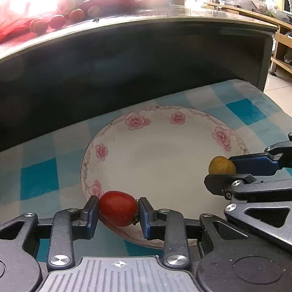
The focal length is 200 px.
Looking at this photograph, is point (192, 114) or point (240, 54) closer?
point (192, 114)

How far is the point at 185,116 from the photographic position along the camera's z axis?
0.831ft

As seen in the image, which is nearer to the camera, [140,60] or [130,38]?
[130,38]

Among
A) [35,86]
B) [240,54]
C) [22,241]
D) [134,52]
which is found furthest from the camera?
[240,54]

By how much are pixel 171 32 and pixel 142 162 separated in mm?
181

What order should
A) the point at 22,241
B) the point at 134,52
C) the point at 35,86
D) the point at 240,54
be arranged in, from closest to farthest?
1. the point at 22,241
2. the point at 35,86
3. the point at 134,52
4. the point at 240,54

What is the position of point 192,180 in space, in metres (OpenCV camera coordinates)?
(0.051, 0.036, 0.207)

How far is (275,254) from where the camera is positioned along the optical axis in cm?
5.6

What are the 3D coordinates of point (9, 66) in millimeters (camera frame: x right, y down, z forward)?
(-158, -99, 180)

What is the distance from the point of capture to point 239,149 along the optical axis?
8.09 inches

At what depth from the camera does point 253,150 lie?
239mm

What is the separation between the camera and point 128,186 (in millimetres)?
205

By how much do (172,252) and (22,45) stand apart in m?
0.287

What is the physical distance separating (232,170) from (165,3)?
21.92 inches

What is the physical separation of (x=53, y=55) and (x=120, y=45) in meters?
0.085

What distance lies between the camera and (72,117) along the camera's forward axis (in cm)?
27.6

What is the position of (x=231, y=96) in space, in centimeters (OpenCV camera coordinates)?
(15.4, -8.8, 32.4)

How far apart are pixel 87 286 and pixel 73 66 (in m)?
0.239

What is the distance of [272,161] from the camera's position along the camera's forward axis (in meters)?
0.125

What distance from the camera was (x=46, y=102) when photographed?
24.1cm

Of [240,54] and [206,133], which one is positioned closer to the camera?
[206,133]

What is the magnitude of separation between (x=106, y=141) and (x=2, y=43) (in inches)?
19.25

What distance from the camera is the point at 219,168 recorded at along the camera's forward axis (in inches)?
6.24
